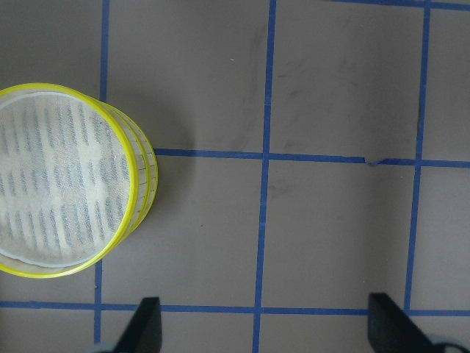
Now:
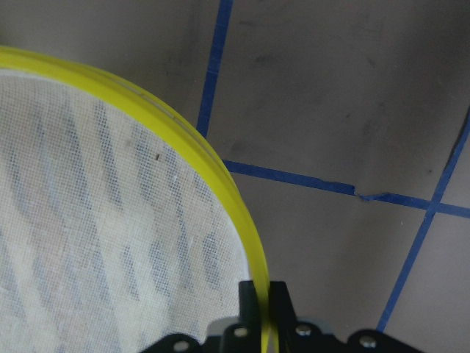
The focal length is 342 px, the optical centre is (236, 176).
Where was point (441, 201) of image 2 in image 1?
[422, 158]
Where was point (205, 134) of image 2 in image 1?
[268, 140]
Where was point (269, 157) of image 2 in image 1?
[308, 147]
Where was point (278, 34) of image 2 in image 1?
[300, 79]
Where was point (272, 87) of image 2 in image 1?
[302, 107]
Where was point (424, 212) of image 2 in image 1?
[413, 167]
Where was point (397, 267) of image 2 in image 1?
[408, 208]
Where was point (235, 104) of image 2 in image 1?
[283, 120]
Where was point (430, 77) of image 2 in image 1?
[390, 86]
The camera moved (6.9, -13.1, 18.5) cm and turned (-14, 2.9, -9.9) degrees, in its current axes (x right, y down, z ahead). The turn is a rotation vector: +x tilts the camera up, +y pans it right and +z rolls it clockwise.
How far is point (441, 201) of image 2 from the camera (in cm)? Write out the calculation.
Match in image 1: (422, 158)
Lens distortion: small
With the camera's turn undone = (422, 158) rotated by (14, -2.9, 9.9) degrees = (413, 105)
Parallax in y = 105 - 201 = -96 px
Pixels from centre = 105 - 176 = -71 px
Depth = (focal length × move down - pixels from centre × move ahead) / parallax = (342 × (-13.1) - (-71) × 18.5) / (-96) = (-4480.2 - (-1313.5)) / (-96) = -3166.7 / (-96) = 33.0 cm
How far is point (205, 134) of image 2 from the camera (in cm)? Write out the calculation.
Match in image 1: (268, 140)
Lens distortion: small
With the camera's turn undone = (268, 140) rotated by (14, -2.9, 9.9) degrees = (265, 57)
Parallax in y = 57 - 134 = -77 px
Pixels from centre = 57 - 176 = -119 px
Depth = (focal length × move down - pixels from centre × move ahead) / parallax = (342 × (-13.1) - (-119) × 18.5) / (-77) = (-4480.2 - (-2201.5)) / (-77) = -2278.7 / (-77) = 29.6 cm
